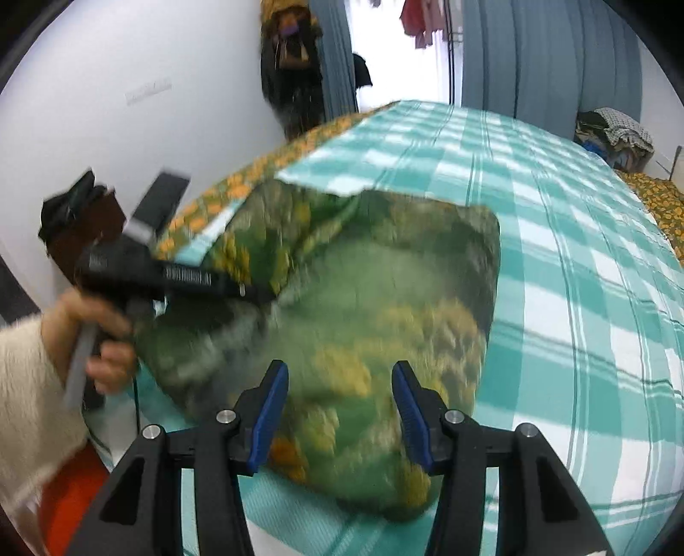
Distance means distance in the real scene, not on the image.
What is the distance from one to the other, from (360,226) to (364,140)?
1.761 ft

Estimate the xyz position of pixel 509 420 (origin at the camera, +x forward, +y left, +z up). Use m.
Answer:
(0.180, -0.152, -0.110)

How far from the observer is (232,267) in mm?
242

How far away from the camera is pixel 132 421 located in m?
0.204

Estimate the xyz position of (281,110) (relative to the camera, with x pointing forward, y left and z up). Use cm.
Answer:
(195.5, 51.1, 168.5)

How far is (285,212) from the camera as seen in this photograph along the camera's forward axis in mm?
266

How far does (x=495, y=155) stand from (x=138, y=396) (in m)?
0.910

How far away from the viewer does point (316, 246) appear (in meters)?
0.271

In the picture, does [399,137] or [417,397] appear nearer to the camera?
[417,397]

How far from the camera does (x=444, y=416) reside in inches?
3.09

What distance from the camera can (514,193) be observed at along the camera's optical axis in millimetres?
432

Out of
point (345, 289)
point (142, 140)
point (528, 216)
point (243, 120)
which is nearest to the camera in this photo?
point (345, 289)

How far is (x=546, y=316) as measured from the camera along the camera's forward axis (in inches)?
9.50

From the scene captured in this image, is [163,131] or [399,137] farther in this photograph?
[163,131]

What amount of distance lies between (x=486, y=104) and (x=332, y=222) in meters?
2.132

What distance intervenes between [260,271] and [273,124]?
91.37 inches

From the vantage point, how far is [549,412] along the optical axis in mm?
173
